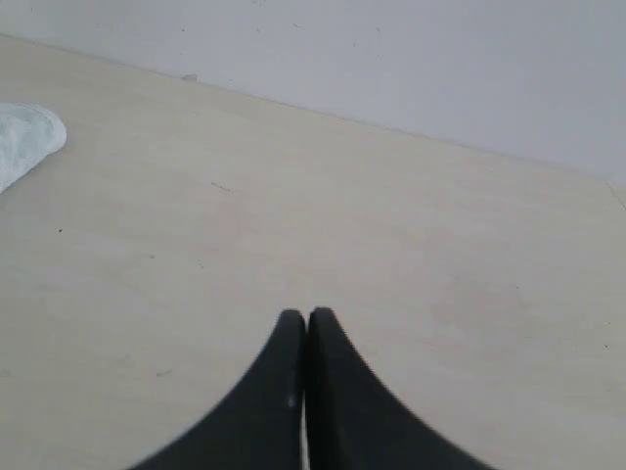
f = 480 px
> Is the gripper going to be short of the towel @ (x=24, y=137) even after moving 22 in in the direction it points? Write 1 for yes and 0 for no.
0
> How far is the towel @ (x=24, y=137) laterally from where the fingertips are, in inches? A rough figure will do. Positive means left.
10
